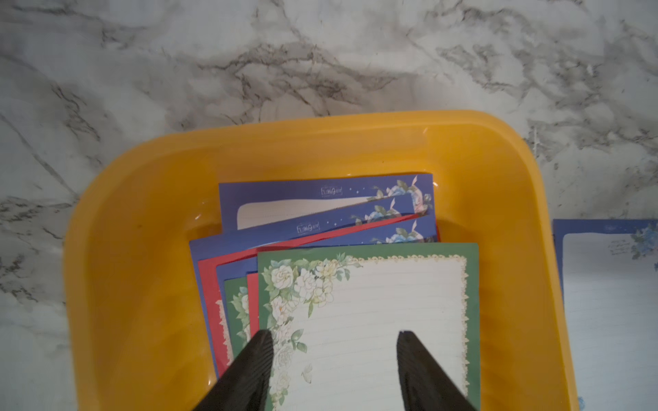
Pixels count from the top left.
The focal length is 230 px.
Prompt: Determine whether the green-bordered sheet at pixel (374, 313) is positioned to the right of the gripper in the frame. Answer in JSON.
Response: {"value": true}

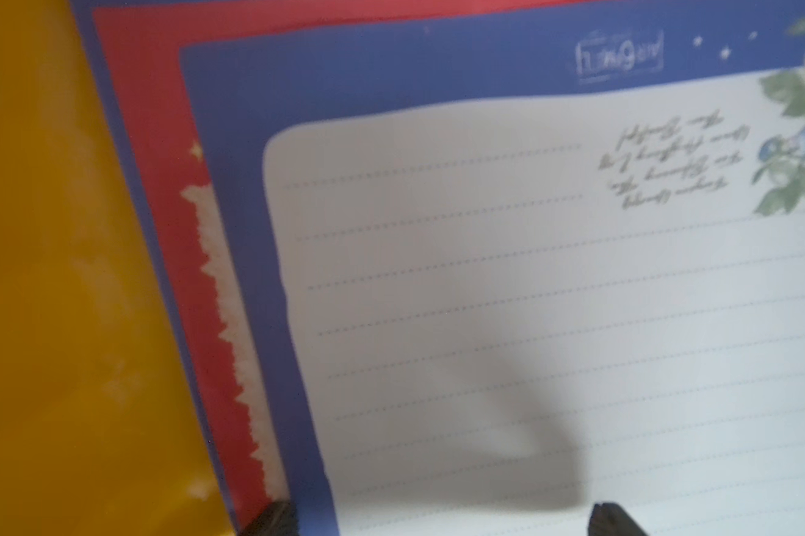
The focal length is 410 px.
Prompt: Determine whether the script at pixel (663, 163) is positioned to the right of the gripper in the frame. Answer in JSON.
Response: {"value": true}

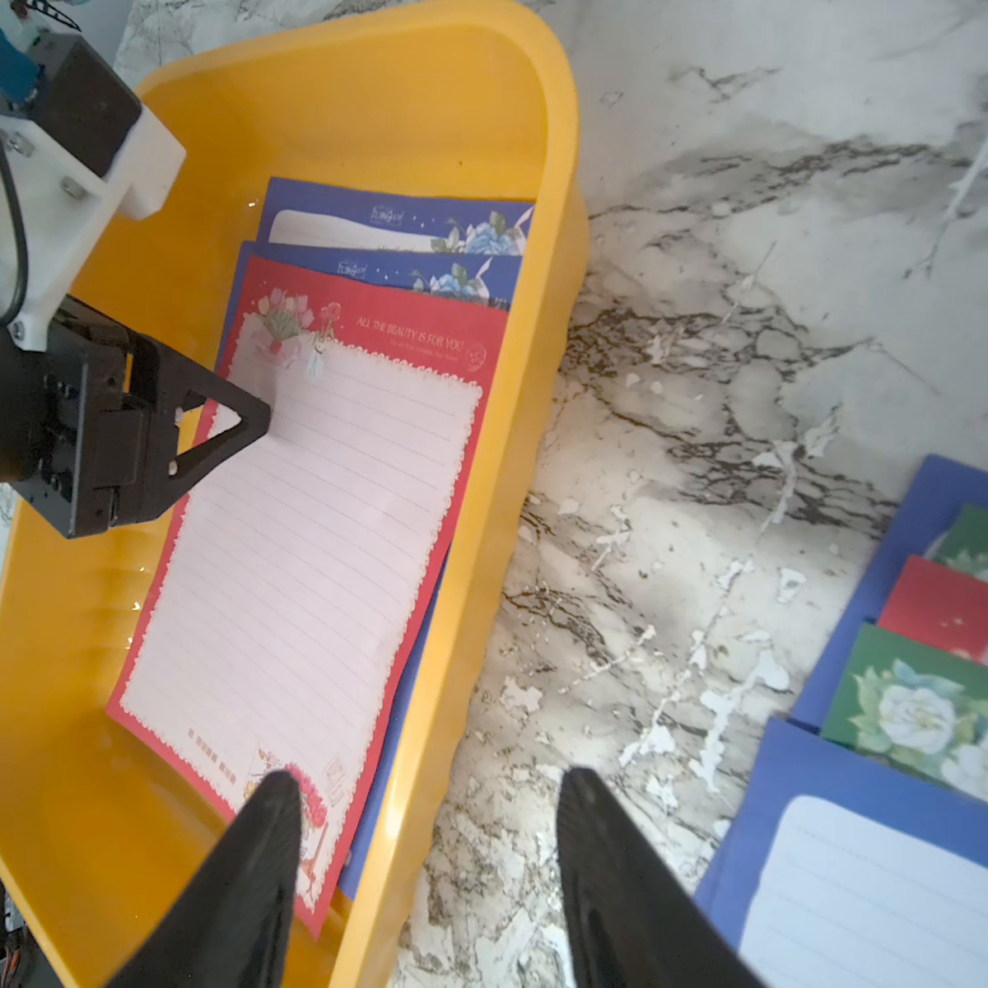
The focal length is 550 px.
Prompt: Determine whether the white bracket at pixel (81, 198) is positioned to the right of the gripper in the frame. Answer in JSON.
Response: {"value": false}

